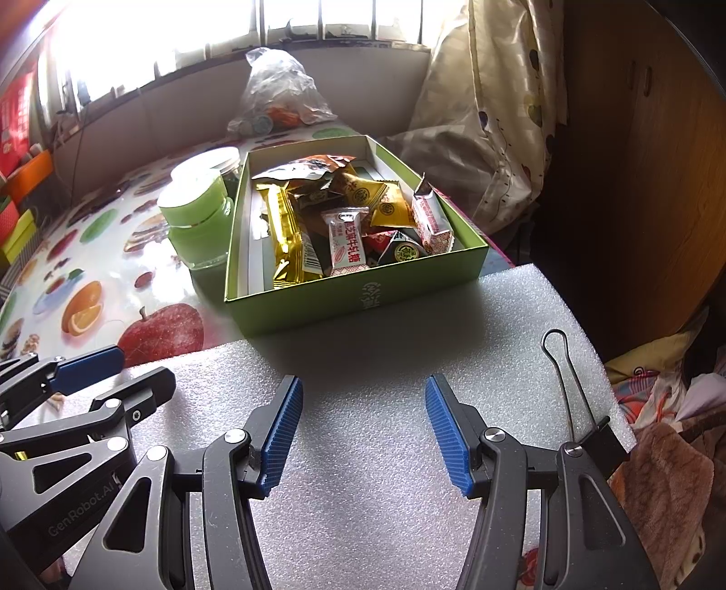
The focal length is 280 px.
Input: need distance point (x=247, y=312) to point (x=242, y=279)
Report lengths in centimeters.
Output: Approximately 4.4 centimetres
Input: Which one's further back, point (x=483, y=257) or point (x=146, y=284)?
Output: Point (x=146, y=284)
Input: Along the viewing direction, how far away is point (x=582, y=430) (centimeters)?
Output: Approximately 10.3 centimetres
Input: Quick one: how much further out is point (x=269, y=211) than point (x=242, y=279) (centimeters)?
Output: Approximately 3.1 centimetres
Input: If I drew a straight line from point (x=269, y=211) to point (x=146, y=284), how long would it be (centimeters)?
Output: Approximately 12.5 centimetres
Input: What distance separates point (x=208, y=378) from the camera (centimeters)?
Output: Approximately 13.0 centimetres
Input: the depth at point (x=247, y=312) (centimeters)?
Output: Approximately 13.3 centimetres
